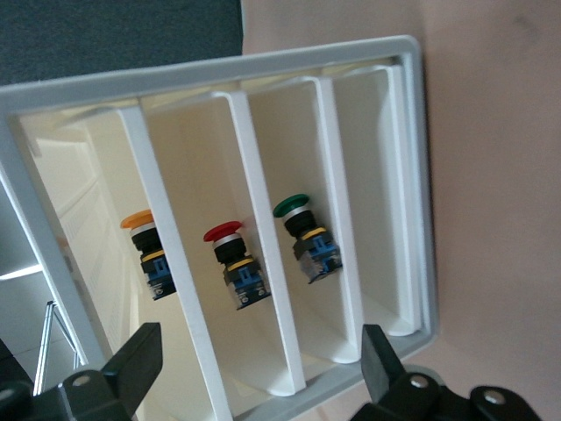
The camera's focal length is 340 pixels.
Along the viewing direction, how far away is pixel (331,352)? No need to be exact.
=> 33 cm
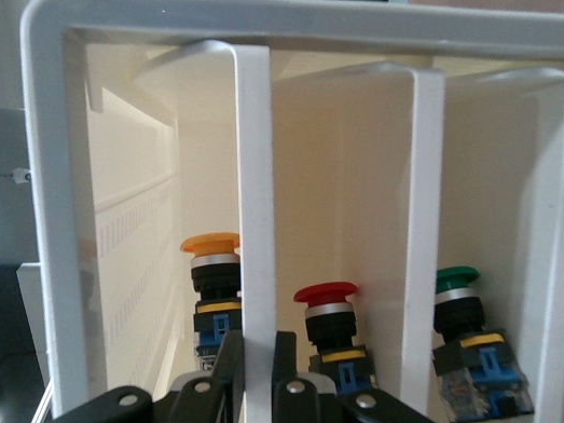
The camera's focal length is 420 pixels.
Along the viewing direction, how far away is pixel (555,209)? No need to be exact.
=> 18 cm
